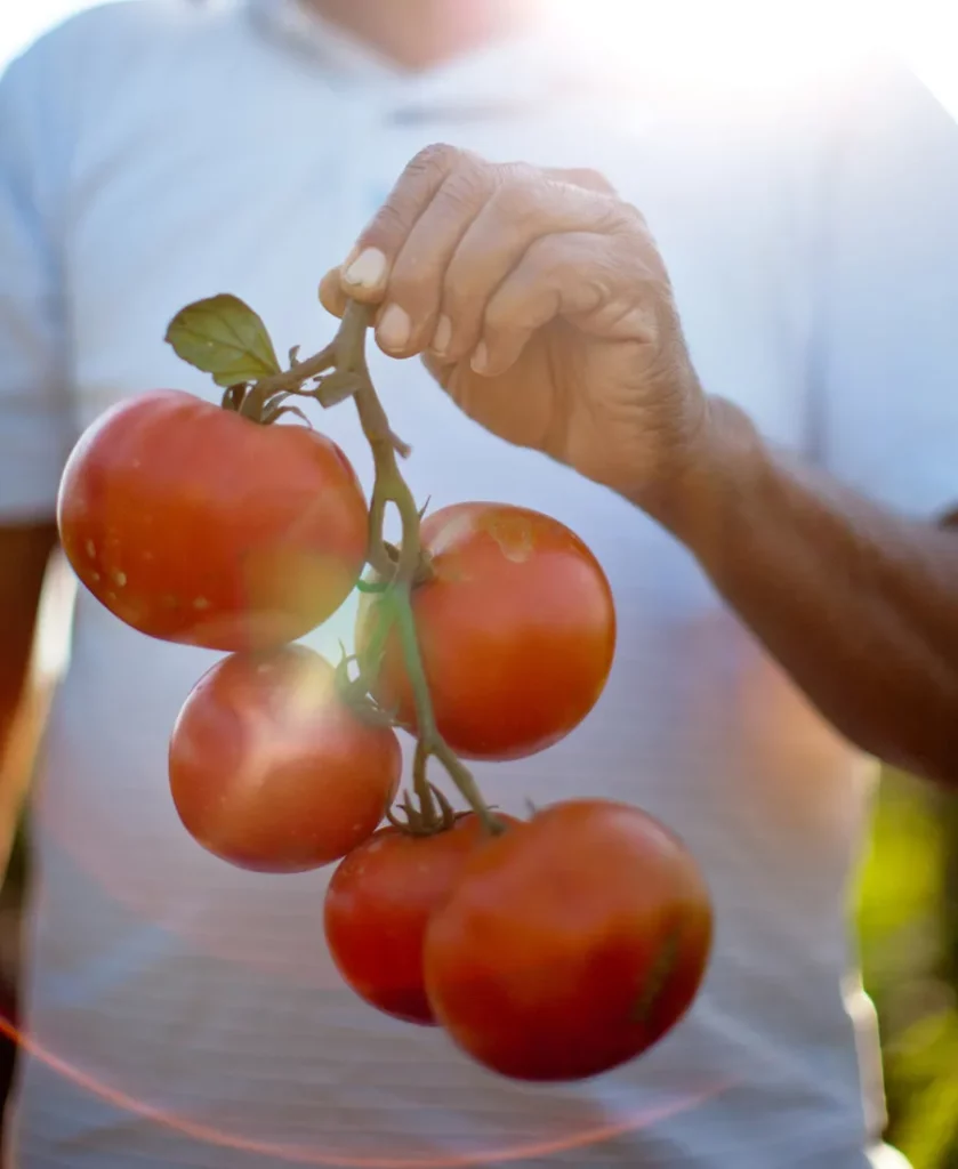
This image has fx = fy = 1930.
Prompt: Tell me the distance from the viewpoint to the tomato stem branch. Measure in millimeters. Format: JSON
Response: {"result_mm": 493}

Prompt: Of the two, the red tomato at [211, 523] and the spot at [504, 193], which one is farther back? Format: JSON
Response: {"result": "spot at [504, 193]"}

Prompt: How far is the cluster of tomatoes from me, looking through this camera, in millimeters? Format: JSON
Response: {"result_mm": 491}

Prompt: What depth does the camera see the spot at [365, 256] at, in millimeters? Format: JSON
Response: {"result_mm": 524}

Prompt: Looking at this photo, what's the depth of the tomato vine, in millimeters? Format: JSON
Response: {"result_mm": 494}

